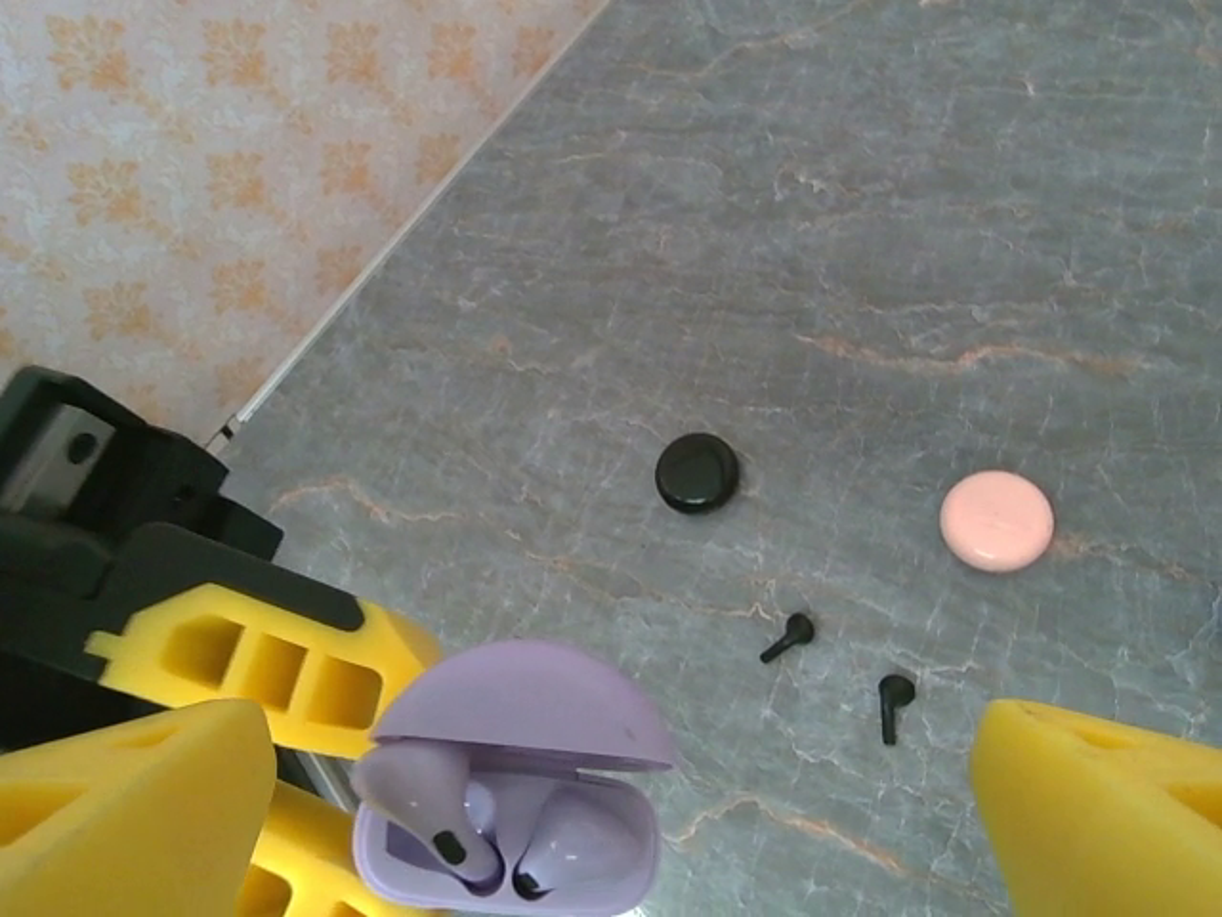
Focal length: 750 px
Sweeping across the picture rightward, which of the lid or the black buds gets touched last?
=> the black buds
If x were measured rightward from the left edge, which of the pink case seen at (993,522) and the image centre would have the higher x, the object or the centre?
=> the object
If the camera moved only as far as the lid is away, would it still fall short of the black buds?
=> yes
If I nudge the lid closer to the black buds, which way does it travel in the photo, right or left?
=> right
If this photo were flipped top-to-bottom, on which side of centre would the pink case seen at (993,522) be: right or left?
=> right
